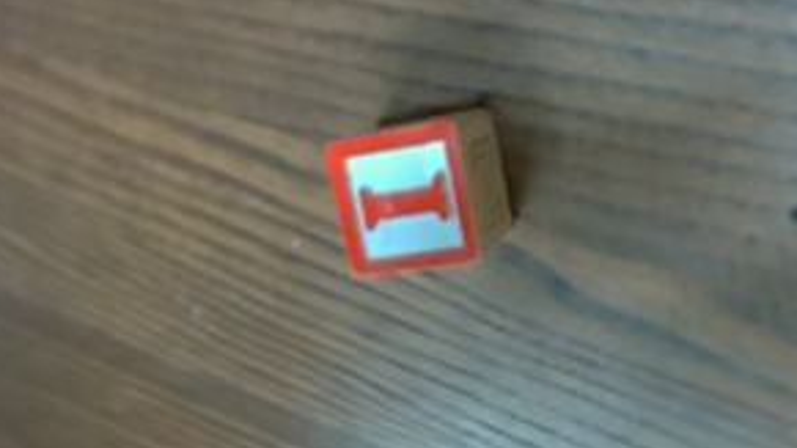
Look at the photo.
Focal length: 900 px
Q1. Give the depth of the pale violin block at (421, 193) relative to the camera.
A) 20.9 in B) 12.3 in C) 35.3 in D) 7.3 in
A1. D

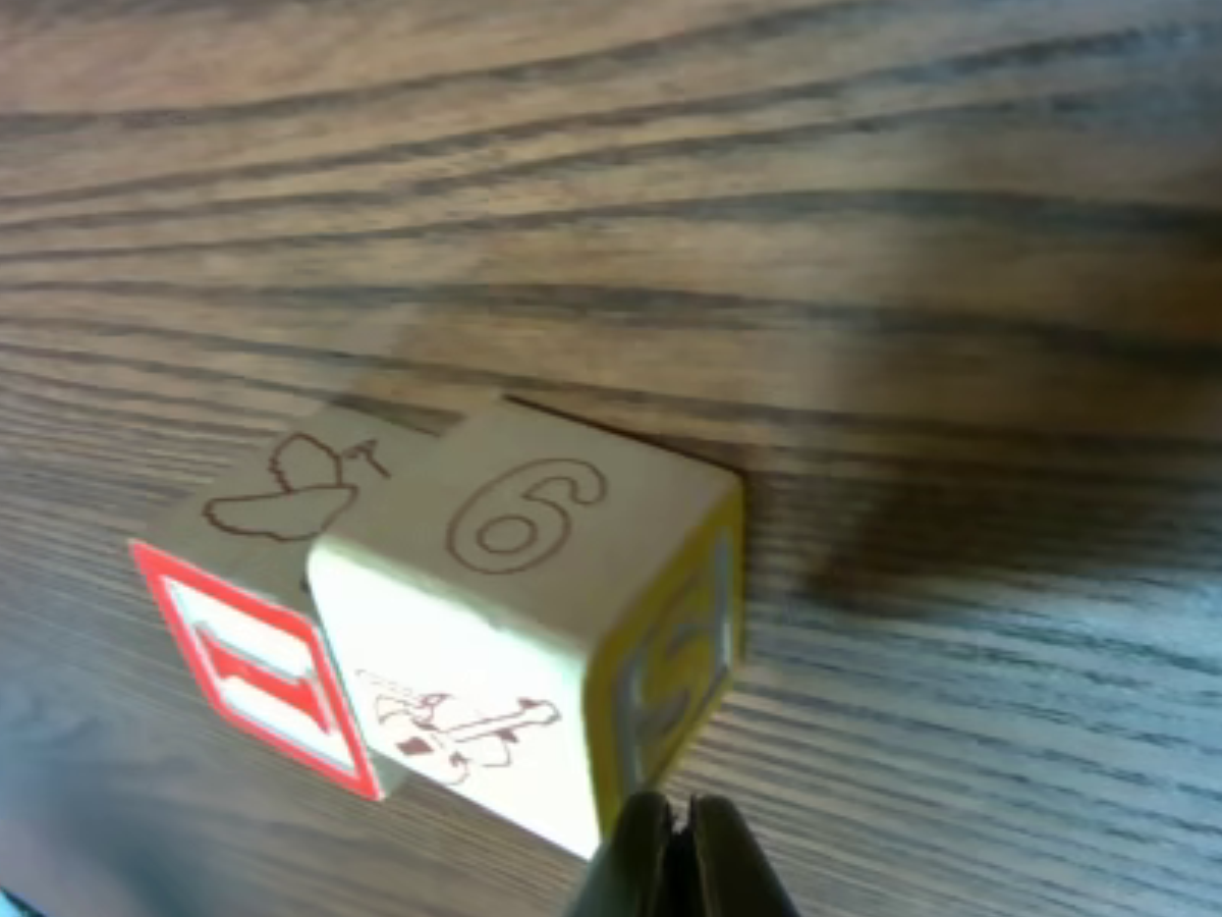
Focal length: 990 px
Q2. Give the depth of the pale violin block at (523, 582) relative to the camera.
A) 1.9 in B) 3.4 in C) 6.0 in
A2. B

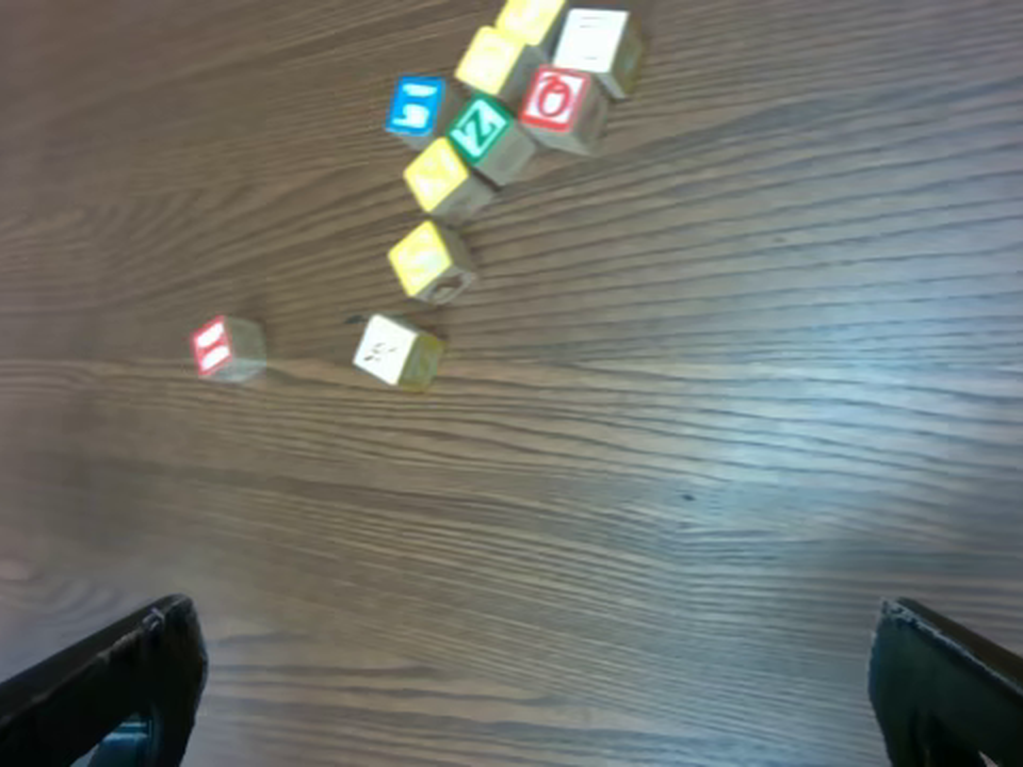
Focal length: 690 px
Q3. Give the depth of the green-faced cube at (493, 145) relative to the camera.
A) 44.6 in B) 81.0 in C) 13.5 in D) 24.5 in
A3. C

